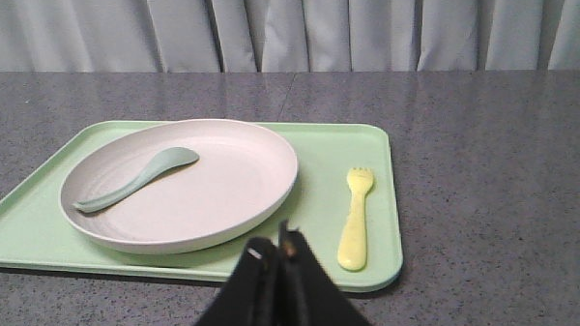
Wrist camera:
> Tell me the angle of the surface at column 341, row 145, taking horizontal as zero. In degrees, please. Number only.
0
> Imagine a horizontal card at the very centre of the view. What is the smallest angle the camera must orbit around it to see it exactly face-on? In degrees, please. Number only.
60
